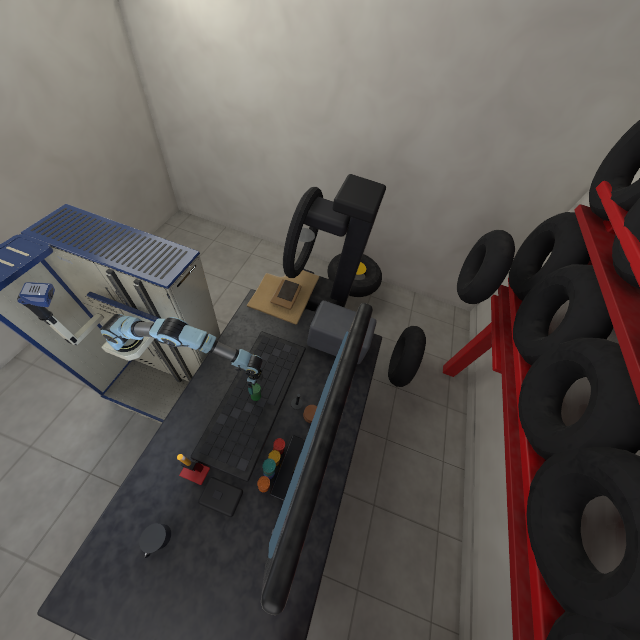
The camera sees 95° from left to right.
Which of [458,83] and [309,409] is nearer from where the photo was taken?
[309,409]

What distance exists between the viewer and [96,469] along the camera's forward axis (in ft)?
6.819

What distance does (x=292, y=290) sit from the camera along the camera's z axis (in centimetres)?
208.5

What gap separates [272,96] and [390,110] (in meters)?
0.980

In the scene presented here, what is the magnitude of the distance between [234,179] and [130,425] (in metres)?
2.552

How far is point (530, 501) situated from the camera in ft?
4.043

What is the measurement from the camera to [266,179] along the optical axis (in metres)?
3.006

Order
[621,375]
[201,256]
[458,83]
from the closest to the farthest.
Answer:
[621,375] < [458,83] < [201,256]

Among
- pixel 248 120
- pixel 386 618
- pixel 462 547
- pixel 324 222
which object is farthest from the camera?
pixel 248 120

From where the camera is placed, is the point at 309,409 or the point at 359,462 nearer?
the point at 309,409

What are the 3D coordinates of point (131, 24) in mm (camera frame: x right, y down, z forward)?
(-1514, -2373, 2337)

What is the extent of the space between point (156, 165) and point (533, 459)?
13.251ft

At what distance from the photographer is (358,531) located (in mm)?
2088

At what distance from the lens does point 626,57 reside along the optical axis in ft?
5.441

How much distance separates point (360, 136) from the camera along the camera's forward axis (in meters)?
2.414

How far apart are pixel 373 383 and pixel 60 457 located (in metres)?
2.494

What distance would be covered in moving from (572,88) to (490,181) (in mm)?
659

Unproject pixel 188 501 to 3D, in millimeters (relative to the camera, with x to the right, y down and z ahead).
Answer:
(-617, 852, 1365)

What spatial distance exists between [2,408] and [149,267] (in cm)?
207.1

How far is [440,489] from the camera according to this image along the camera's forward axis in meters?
2.320

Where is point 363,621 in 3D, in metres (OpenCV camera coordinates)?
(0.273, 1.895, 1.828)

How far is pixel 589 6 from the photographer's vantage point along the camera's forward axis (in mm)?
1569
